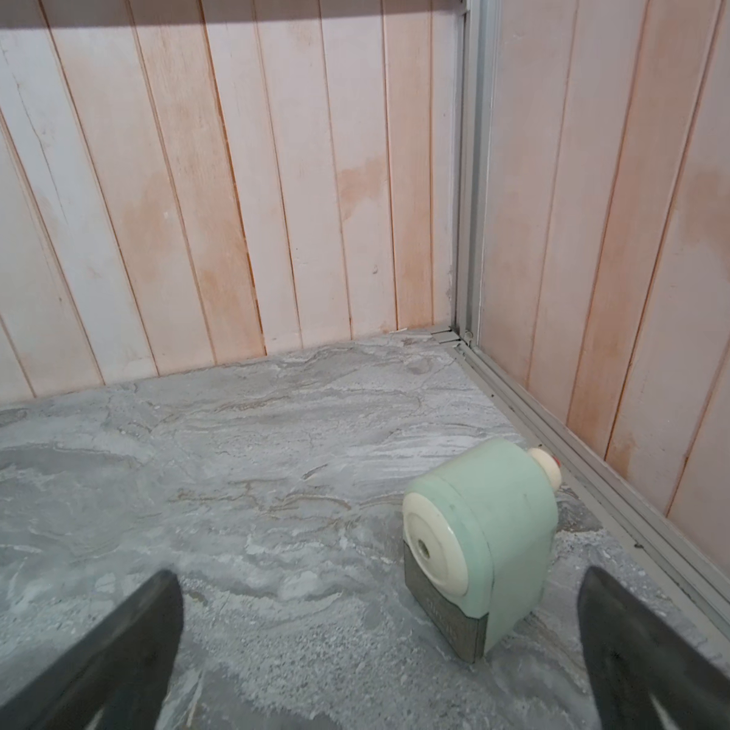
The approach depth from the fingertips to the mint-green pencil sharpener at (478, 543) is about 0.06 m.
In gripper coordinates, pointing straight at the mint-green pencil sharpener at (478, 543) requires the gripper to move down.
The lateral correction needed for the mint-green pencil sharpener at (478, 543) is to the right.
